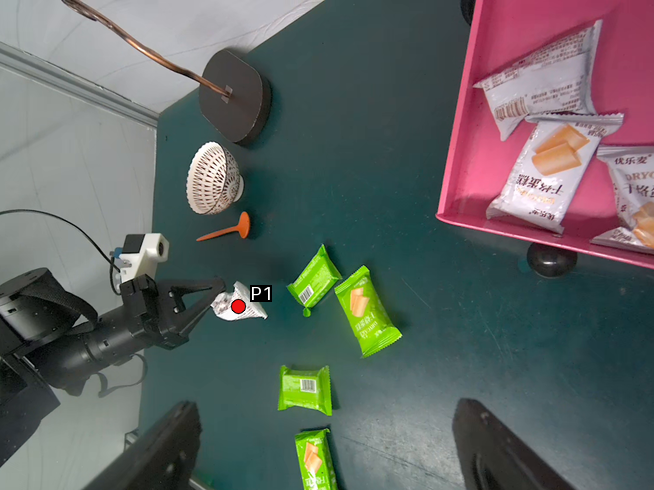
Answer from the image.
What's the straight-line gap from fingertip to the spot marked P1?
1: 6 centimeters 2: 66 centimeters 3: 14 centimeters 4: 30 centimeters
4

